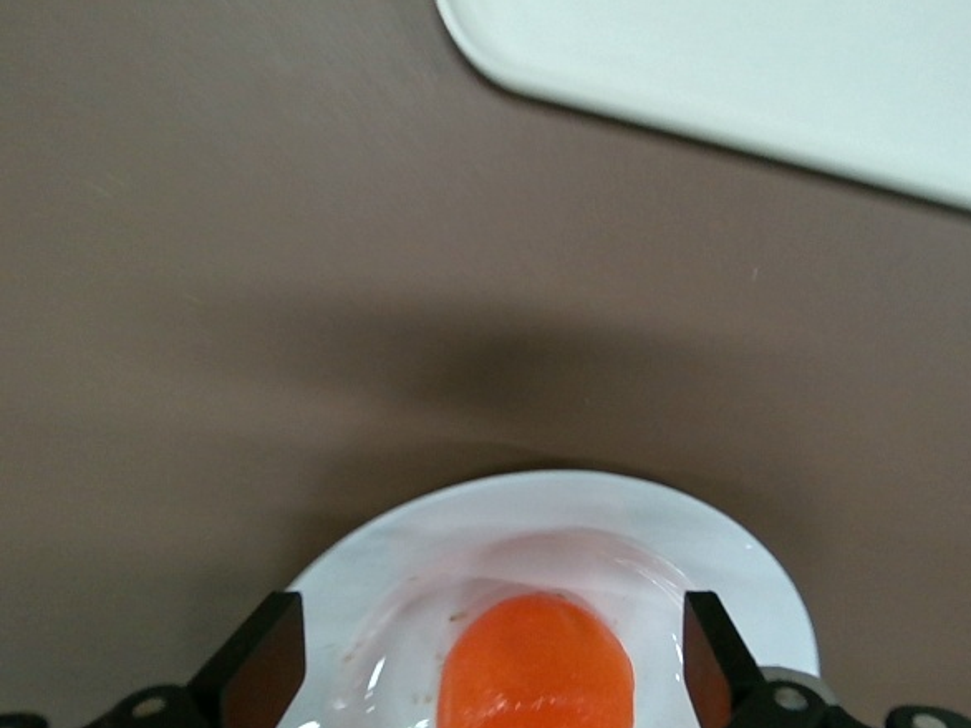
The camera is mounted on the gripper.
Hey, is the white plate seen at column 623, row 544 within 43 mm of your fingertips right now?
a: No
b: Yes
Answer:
a
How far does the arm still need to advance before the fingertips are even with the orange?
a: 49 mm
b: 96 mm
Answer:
a
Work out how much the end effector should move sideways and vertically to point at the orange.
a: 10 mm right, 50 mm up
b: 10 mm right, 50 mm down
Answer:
b
